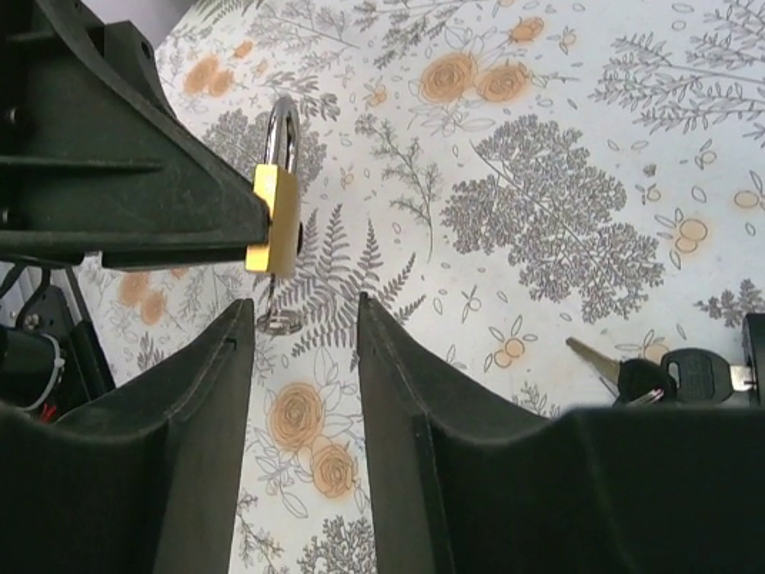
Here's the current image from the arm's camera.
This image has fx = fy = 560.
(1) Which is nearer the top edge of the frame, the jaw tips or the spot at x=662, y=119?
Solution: the spot at x=662, y=119
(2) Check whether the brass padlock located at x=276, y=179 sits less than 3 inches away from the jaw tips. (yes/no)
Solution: yes
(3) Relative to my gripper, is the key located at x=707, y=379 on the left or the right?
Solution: right
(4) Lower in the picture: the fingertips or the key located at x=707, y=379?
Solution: the key located at x=707, y=379
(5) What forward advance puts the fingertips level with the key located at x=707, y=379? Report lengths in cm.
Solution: 1.5
